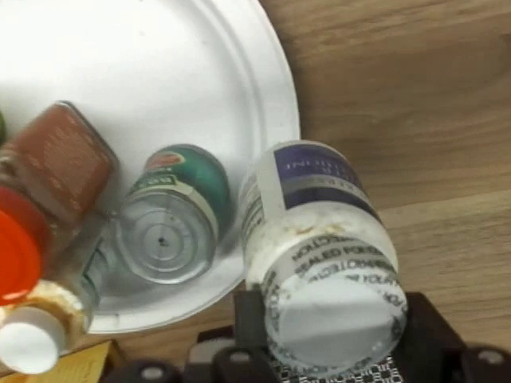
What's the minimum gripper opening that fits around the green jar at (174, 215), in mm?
~44 millimetres
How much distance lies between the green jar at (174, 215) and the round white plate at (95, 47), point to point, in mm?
~94 millimetres
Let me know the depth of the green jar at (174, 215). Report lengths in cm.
~24.2 centimetres
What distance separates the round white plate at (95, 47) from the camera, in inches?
~10.7 inches
